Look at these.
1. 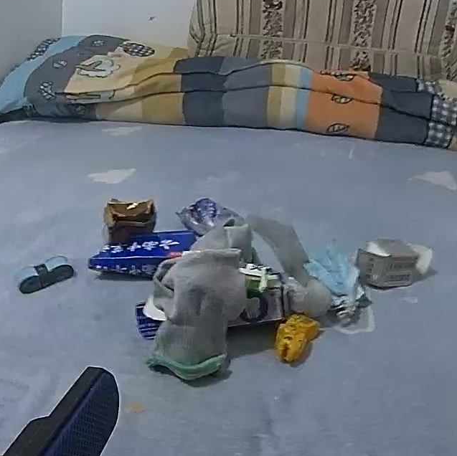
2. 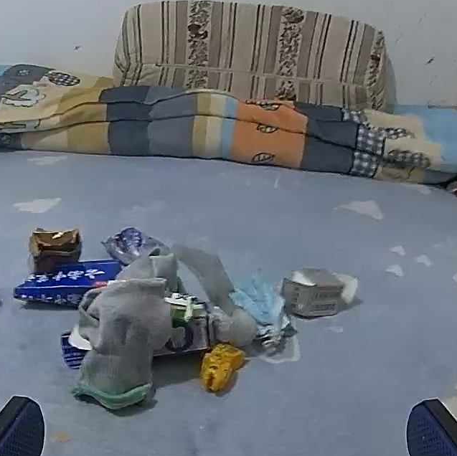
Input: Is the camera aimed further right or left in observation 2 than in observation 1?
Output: right
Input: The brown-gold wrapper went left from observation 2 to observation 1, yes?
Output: no
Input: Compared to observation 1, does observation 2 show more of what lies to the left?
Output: no
